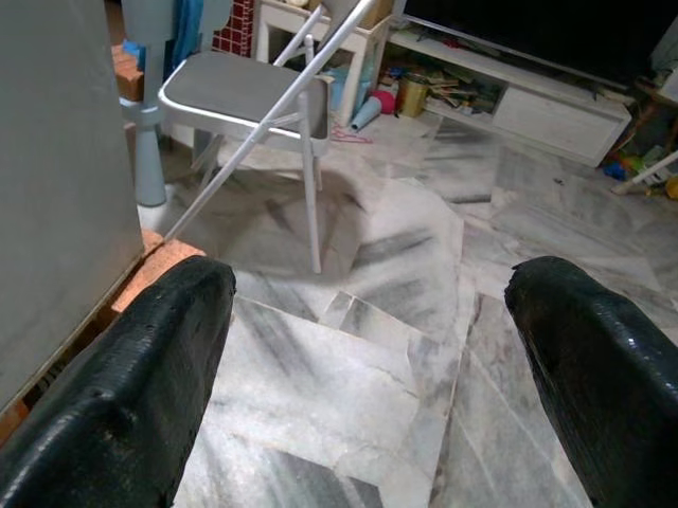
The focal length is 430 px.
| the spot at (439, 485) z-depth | 840 mm |
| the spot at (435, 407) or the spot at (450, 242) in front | the spot at (435, 407) |
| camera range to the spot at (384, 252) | 1322 mm |
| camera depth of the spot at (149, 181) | 1240 mm |
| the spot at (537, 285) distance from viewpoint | 88 mm |
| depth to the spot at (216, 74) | 1042 mm |
